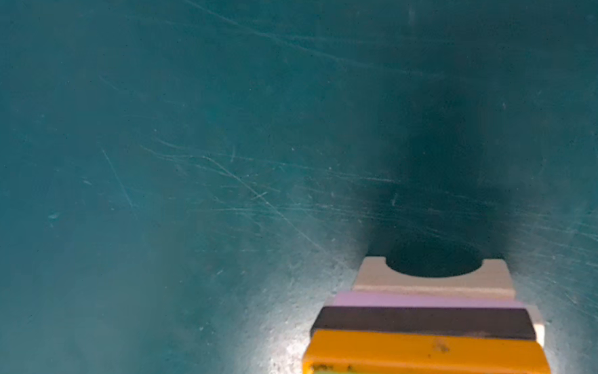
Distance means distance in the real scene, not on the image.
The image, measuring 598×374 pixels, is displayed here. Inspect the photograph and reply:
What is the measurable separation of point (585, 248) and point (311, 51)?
130mm

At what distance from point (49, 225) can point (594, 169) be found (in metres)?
0.232

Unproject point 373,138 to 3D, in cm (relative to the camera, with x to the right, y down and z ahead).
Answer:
(3.1, -1.8, 17.9)

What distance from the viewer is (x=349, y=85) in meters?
0.177

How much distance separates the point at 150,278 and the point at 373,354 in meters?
0.142

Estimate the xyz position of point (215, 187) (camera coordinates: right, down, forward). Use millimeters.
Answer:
(-32, 0, 203)

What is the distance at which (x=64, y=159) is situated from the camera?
0.221m

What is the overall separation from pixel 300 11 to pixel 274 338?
0.425 ft

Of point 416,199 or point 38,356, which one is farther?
point 38,356

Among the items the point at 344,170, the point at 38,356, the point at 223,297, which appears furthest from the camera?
the point at 38,356

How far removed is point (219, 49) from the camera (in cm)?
19.0

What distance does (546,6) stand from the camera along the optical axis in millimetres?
150

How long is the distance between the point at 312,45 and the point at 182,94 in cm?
5.7

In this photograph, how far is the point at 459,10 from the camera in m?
0.160

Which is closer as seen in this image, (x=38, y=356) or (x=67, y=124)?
(x=67, y=124)

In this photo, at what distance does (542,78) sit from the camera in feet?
0.508

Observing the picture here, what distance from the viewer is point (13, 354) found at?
253mm

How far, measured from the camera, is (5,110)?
0.224 meters

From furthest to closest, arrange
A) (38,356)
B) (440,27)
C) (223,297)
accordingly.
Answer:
(38,356), (223,297), (440,27)

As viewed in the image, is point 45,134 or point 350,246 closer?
point 350,246

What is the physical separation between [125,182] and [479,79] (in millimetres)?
152

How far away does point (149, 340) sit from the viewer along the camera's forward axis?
0.753 ft

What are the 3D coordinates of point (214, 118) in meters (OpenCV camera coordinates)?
(-0.031, -0.026, 0.197)
